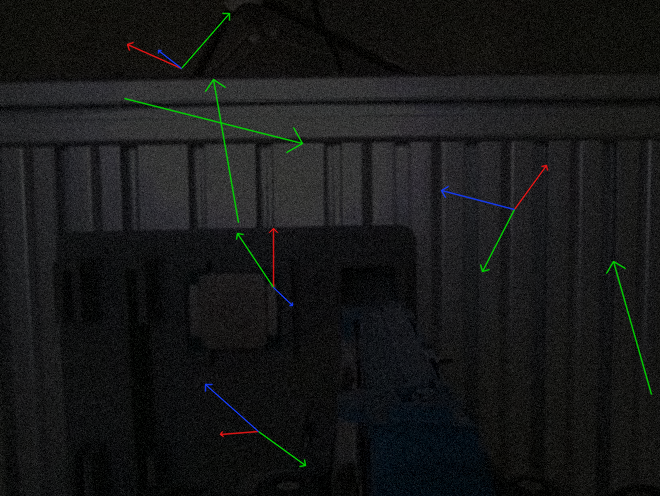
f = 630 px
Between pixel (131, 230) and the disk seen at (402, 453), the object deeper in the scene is pixel (131, 230).
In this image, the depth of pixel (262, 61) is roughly 1.056 m.
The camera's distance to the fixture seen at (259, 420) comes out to 0.365 m.
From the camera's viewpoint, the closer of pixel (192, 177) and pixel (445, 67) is pixel (192, 177).
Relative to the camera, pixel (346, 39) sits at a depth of 1.060 m.
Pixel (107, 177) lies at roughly 0.365 m from the camera.
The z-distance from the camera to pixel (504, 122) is 0.357 m.
